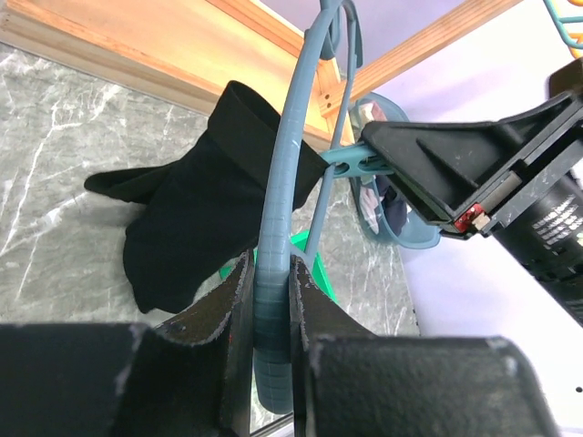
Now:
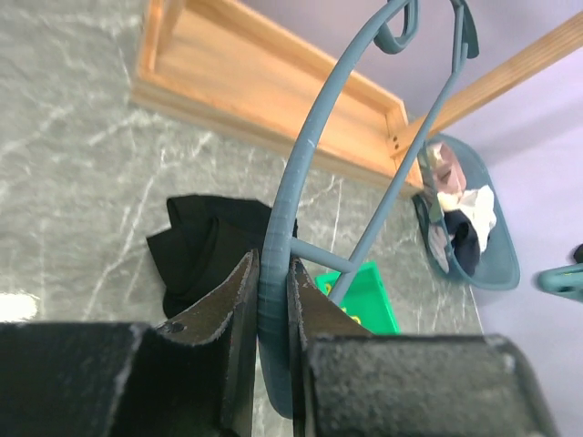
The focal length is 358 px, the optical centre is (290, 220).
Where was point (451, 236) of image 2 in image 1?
[381, 197]
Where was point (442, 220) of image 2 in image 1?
[373, 182]
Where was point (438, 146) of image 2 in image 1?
[370, 105]
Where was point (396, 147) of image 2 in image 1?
[328, 105]
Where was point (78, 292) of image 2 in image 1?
out of view
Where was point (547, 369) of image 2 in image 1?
[461, 315]
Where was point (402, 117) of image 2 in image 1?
[334, 74]
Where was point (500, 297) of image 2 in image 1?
[423, 253]
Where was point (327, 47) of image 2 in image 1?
out of view
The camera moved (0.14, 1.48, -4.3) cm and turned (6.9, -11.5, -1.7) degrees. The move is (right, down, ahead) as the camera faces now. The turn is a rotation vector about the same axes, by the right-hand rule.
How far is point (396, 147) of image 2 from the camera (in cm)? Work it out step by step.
In image 1: (328, 105)
Lens distortion: small
With the camera's turn undone = (328, 105) rotated by (-6.9, 11.5, 1.7) degrees = (404, 150)
Shift in x = 404 - 396 = 8 px, too small to triangulate
Estimated depth ≈ 78.5 cm
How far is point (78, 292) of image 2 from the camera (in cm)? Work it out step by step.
In image 1: out of view, so can't triangulate
Estimated depth ≈ 35.1 cm
